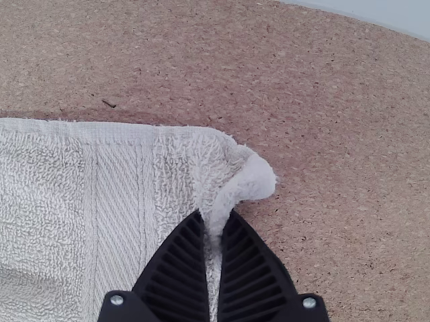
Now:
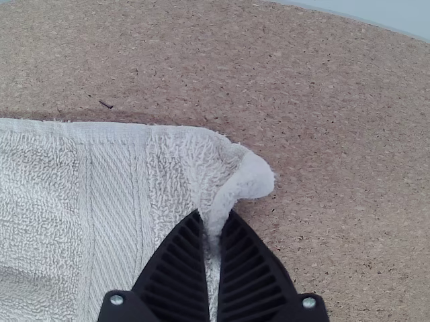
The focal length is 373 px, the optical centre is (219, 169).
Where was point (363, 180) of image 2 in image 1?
[366, 181]
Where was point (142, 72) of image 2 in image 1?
[146, 71]
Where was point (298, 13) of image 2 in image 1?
[302, 12]
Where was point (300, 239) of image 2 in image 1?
[303, 239]
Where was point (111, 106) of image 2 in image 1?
[114, 106]
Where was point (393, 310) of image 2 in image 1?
[394, 310]
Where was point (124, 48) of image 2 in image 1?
[127, 47]
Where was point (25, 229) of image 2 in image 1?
[29, 232]
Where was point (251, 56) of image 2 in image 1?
[255, 56]
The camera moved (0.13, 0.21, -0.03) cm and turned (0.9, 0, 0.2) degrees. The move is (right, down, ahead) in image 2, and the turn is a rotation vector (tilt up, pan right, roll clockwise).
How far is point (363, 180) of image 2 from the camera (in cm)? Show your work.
Same point in image 1: (366, 181)
Lens distortion: too large to triangulate
Estimated depth ≈ 13.1 cm
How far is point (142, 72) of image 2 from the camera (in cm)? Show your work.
Same point in image 1: (146, 71)
Lens distortion: too large to triangulate
Estimated depth ≈ 13.0 cm
